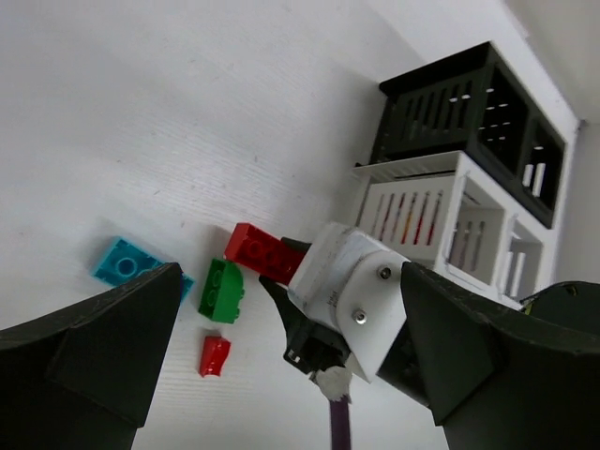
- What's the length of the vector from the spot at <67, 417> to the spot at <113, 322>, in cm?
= 2.5
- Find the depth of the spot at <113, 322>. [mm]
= 99
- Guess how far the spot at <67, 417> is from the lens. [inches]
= 3.1
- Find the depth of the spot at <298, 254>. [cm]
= 30.8
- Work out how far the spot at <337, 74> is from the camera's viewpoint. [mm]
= 382
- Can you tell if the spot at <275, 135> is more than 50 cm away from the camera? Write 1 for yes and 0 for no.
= 0
